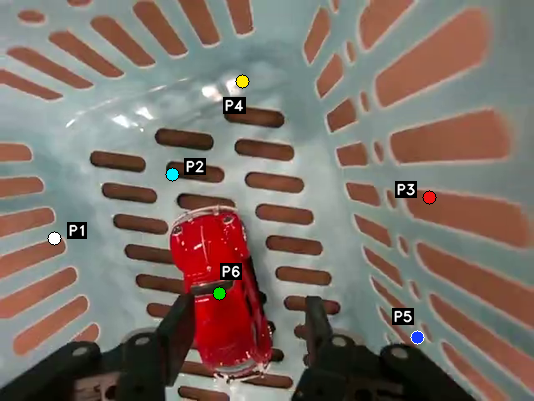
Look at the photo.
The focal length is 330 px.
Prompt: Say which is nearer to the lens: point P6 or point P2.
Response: point P6

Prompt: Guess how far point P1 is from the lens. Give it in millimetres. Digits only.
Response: 190

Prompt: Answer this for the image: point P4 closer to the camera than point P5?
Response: No

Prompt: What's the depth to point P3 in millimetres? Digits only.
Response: 98

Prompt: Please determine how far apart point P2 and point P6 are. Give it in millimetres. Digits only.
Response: 83

